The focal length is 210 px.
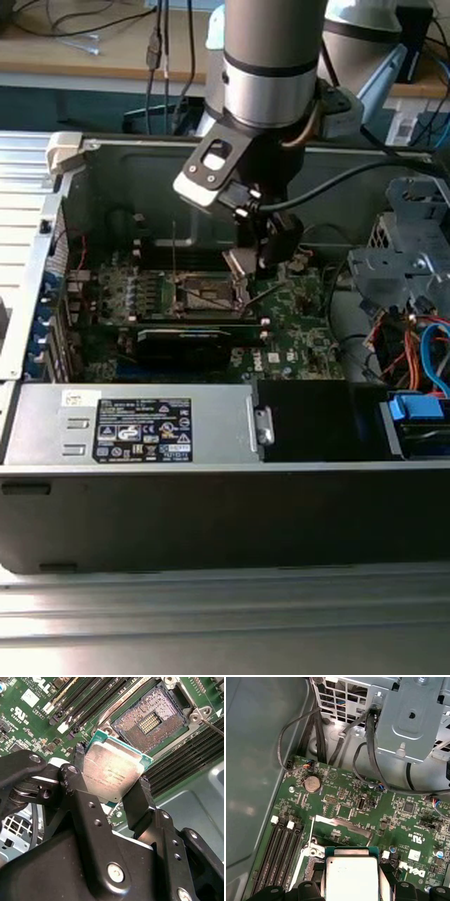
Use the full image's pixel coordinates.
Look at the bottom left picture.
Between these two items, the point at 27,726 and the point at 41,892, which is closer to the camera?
the point at 41,892

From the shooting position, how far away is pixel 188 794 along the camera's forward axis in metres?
0.244

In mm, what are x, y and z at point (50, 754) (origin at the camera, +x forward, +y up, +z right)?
(218, 37, -67)

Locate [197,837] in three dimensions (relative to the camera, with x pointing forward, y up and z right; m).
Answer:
(0.113, -0.026, 0.045)

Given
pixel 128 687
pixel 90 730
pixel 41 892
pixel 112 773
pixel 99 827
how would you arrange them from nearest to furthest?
pixel 41 892, pixel 99 827, pixel 112 773, pixel 128 687, pixel 90 730

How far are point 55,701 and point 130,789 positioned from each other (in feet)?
0.310

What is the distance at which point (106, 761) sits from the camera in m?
0.140

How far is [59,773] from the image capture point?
114 millimetres

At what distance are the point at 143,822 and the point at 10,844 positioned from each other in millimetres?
131

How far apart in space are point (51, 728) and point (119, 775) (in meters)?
0.101

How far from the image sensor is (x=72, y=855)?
71mm

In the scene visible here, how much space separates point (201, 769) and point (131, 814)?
5.62 inches

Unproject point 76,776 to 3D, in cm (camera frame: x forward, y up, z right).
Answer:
(11.1, 0.7, -1.9)

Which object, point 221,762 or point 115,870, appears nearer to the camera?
point 115,870

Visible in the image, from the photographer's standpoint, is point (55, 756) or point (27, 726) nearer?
point (27, 726)

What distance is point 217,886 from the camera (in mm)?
92

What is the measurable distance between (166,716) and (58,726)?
0.349ft

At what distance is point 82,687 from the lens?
0.179 m

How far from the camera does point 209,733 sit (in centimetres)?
21.6

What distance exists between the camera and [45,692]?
0.181 metres

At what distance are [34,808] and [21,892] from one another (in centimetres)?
16.4

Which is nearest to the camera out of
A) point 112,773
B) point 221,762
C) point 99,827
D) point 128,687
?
point 99,827

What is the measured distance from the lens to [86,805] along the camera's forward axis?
87mm
